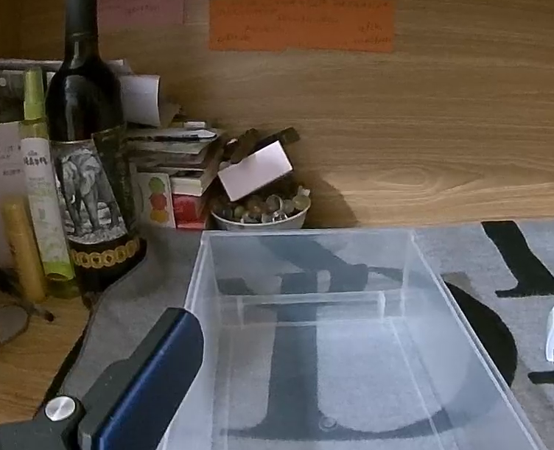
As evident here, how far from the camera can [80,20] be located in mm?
309

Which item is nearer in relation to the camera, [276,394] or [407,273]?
[276,394]

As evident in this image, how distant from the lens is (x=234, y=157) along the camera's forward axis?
43.8 cm

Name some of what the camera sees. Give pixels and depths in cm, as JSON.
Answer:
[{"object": "wine bottle", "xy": [86, 143], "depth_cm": 32.8}, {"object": "small bowl", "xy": [260, 212], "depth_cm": 45.0}]

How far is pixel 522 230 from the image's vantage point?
1.506 ft

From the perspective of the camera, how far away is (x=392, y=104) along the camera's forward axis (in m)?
0.49

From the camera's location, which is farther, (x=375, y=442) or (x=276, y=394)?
(x=276, y=394)

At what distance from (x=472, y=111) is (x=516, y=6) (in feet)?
0.46

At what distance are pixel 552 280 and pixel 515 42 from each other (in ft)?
0.93

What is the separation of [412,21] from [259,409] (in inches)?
16.39

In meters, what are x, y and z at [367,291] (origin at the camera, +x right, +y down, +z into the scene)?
(0.072, 0.054, 0.358)

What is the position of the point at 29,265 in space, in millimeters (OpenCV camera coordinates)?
(-247, 43, 397)

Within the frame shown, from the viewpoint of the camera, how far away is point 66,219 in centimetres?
35.6

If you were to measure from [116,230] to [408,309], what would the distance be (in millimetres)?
247

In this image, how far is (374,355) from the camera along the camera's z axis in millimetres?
317

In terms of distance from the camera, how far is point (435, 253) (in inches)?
17.33

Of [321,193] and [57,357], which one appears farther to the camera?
[321,193]

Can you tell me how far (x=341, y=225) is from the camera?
0.55 m
